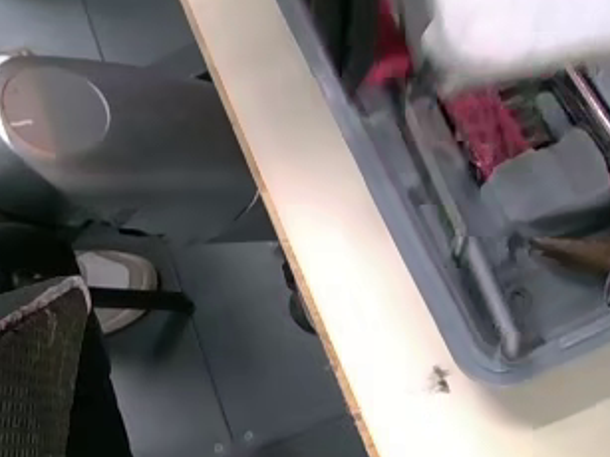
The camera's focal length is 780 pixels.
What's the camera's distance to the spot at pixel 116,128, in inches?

Looks like 15.9 inches.

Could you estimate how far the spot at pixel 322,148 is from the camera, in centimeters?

I'd say 28.6 centimeters.

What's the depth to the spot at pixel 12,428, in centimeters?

Estimated at 7.5 centimeters.

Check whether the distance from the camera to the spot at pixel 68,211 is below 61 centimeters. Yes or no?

yes

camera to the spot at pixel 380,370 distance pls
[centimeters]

The camera is 26.2 centimeters from the spot at pixel 380,370.

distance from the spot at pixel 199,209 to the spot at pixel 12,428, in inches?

Somewhere around 15.1 inches.

